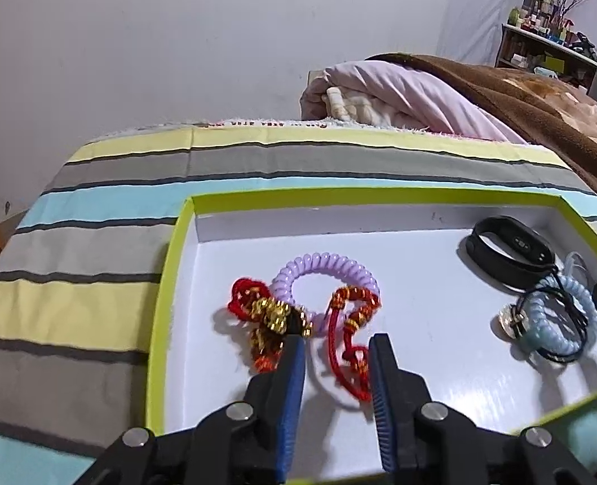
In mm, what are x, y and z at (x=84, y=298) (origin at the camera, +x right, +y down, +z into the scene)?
(-125, 30, 171)

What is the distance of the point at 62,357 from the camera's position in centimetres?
14.0

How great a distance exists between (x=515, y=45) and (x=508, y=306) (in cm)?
247.3

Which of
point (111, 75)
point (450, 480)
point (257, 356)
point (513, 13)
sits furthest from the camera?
point (513, 13)

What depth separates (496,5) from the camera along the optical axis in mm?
1523

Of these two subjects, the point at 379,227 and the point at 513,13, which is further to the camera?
the point at 513,13

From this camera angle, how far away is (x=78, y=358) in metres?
0.142

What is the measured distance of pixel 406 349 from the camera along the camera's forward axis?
0.511ft

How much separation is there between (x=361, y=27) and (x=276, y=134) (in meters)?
1.265

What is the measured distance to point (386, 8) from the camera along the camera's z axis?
4.082 feet

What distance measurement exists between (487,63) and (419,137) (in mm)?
2140

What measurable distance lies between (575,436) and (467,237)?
0.151 metres

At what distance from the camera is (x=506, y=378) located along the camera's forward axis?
0.141 m

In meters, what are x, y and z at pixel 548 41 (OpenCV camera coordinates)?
(1.541, -1.320, 1.496)

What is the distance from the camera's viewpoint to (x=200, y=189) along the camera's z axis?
253 millimetres

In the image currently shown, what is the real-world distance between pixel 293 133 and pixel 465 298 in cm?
22.3

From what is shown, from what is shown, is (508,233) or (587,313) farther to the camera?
(508,233)

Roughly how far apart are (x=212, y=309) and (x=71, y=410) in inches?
3.55

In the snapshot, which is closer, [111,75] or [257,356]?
[257,356]

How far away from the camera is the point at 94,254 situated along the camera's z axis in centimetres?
19.7

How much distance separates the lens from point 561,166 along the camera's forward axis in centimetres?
33.4

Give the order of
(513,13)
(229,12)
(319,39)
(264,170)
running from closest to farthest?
(264,170)
(229,12)
(319,39)
(513,13)

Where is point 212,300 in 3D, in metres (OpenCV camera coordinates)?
(-0.045, 0.030, 0.175)
